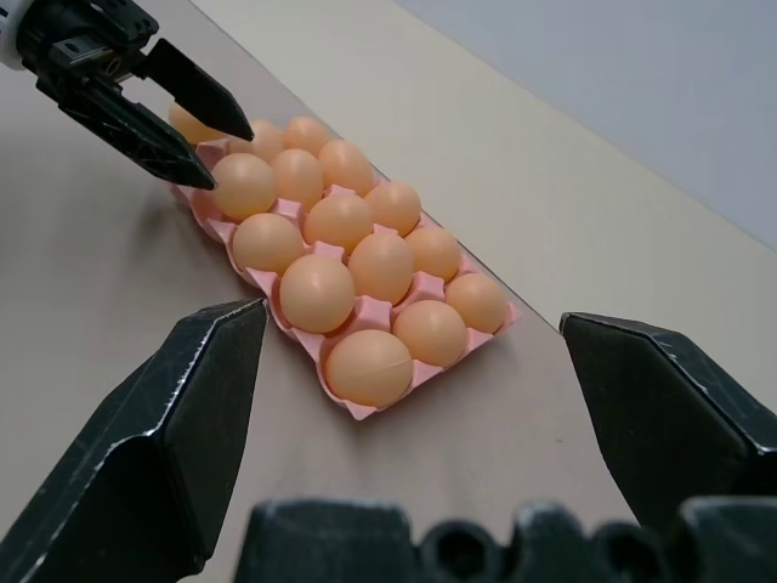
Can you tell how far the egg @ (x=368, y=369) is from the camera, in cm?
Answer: 22.9 cm.
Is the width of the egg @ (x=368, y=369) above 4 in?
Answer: No.
